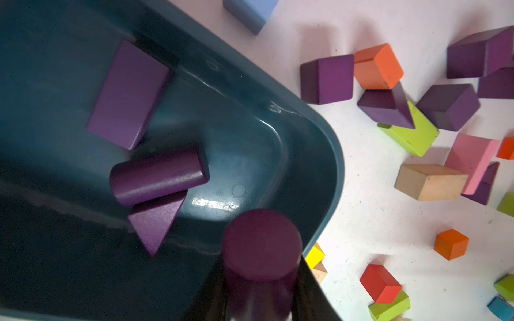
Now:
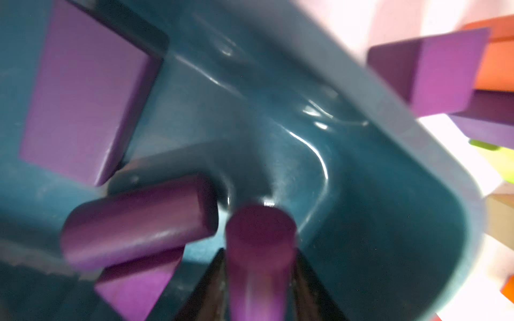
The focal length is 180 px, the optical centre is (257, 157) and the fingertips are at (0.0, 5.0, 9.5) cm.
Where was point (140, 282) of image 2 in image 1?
[158, 213]
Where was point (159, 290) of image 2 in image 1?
[170, 218]
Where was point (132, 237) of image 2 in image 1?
[155, 180]
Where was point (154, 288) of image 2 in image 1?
[167, 217]
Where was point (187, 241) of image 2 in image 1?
[190, 187]
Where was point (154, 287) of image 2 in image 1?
[167, 216]
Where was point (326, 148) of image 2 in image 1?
[280, 128]
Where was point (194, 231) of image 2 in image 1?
[195, 179]
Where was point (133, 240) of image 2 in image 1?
[156, 182]
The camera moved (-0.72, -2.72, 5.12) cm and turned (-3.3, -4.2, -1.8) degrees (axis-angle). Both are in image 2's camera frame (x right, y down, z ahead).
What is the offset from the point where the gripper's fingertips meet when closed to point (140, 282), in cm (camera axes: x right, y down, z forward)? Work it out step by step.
Same point in image 1: (158, 213)
Lens distortion: small
Without the rotation = (158, 213) rotated by (3.3, 4.2, 1.8) degrees = (174, 197)
Disparity in y = 197 - 282 = -85 px
Pixels from centre = 197 - 157 = 40 px
Depth = (focal length × move down - pixels from centre × move ahead) / disparity = (180 × (-2.72) - 40 × 5.12) / (-85) = (-489.6 - 204.8) / (-85) = -694.4 / (-85) = 8.2 cm
Right of the camera ≈ -5.3 cm
Down from the camera ≈ 5.4 cm
Offset = (right, down, depth) - fingertips = (-5.3, 5.4, 8.2) - (0.0, 5.0, 9.5) = (-5.3, 0.4, -1.3) cm
Would the fingertips close on that exact spot? no
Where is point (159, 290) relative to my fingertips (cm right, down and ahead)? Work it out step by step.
Same point in image 1: (170, 218)
Lens distortion: small
Without the rotation = (170, 218) rotated by (3.3, 4.2, 1.8) degrees = (185, 203)
Disparity in y = 203 - 290 = -87 px
Pixels from centre = 203 - 157 = 46 px
Depth = (focal length × move down - pixels from centre × move ahead) / disparity = (180 × (-2.72) - 46 × 5.12) / (-87) = (-489.6 - 235.52) / (-87) = -725.12 / (-87) = 8.3 cm
Right of the camera ≈ -4.6 cm
Down from the camera ≈ 5.8 cm
Offset = (right, down, depth) - fingertips = (-4.6, 5.8, 8.3) - (0.0, 5.0, 9.5) = (-4.6, 0.8, -1.2) cm
Would the fingertips close on that exact spot? maybe
